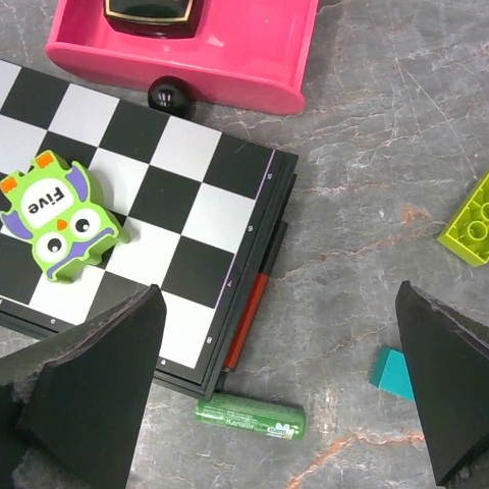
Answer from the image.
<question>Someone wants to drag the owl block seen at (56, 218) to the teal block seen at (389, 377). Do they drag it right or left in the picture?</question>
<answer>right</answer>
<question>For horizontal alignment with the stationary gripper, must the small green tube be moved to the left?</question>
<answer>no</answer>
